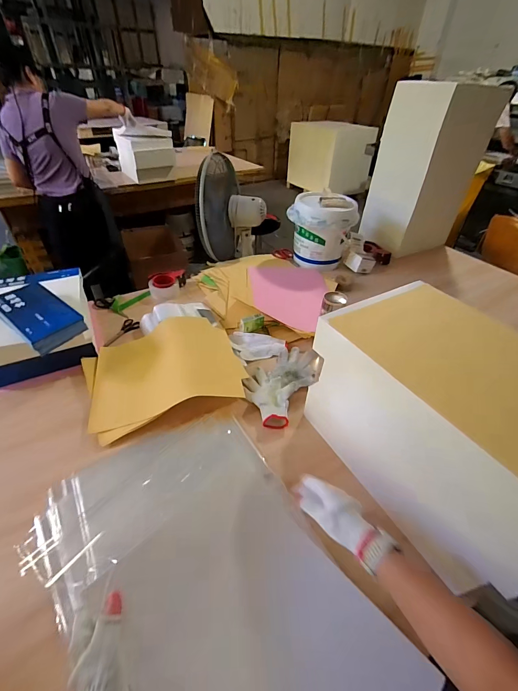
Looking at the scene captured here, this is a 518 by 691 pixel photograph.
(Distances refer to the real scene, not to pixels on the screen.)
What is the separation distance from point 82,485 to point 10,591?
0.177 metres

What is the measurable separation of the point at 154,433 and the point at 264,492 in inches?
11.86

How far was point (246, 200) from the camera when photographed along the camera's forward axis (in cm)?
127.5

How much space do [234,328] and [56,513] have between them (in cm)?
65.3

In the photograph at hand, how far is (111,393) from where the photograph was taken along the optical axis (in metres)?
0.756

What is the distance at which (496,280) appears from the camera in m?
1.279

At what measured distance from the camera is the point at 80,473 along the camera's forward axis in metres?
0.640

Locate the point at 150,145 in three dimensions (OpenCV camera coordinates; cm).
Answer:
(-70.9, -131.0, 203.3)

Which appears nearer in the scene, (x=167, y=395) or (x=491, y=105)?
(x=167, y=395)

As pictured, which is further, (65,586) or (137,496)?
(137,496)

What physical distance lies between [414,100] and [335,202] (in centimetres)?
47.2

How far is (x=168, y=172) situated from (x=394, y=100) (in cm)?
155.0

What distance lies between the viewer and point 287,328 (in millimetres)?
984

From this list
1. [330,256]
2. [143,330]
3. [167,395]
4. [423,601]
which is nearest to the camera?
[423,601]

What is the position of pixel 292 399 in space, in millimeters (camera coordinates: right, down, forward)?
(82, 132, 763)

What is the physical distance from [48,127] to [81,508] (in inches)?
68.14

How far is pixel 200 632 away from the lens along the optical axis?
1.492ft

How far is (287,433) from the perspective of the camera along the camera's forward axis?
2.373ft

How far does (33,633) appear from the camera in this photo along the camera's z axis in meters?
0.474

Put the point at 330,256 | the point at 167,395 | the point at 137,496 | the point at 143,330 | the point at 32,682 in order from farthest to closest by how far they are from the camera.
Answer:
the point at 330,256, the point at 143,330, the point at 167,395, the point at 137,496, the point at 32,682

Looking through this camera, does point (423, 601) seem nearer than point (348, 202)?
Yes

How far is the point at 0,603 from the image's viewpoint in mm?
502

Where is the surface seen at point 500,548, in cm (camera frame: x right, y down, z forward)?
(31.8, 26.7, 40.8)
